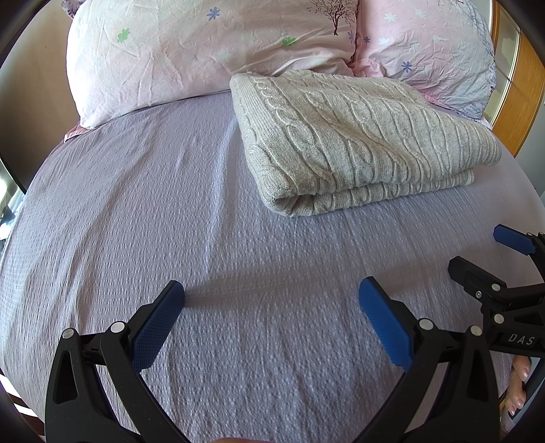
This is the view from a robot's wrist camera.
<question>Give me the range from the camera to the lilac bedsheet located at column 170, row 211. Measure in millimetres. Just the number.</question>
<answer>146</answer>
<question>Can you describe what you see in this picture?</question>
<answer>I see a folded beige knitted item on a greyish-purple sheet, with pale patterned pillows behind it, black gripper fingers in the foreground and part of a person's hand at the lower right.</answer>
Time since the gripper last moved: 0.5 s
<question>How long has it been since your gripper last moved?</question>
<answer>It has been 0.5 s since my gripper last moved.</answer>
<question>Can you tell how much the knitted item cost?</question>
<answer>I can't tell its price from a photo.</answer>
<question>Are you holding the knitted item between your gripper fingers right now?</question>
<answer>No, the knitted item is lying on the bed beyond my fingers.</answer>
